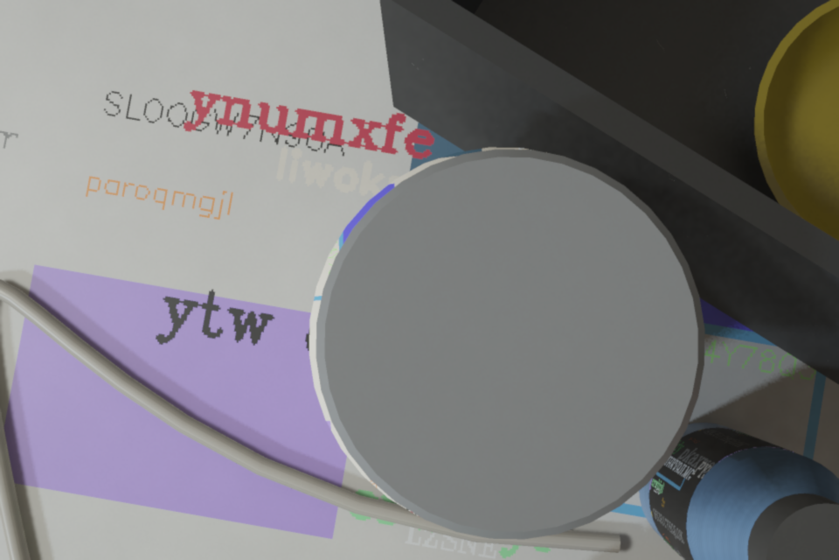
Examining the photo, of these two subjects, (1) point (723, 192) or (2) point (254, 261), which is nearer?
(1) point (723, 192)

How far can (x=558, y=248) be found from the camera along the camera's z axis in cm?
19.1

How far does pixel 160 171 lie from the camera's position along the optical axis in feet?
1.091

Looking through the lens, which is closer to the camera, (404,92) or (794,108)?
(404,92)

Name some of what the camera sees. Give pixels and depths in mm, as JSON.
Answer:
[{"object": "jar", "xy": [507, 343], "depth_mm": 190}]

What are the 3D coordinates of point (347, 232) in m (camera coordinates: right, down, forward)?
(-0.016, -0.011, 0.210)

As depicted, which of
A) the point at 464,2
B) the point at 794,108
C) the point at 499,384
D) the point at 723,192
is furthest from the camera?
the point at 794,108

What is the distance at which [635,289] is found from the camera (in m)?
0.190

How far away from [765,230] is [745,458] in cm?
8.0

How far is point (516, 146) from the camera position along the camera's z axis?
10.94 inches

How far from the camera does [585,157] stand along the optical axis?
0.243 metres

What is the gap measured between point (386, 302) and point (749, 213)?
3.42 inches

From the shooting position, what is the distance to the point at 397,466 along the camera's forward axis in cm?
18.9

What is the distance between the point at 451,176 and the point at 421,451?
57mm

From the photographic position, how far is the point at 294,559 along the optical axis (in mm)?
328

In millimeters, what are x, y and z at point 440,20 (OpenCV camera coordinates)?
(5, -59, 213)

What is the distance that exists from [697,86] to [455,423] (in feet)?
0.639

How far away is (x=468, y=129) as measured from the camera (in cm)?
29.6
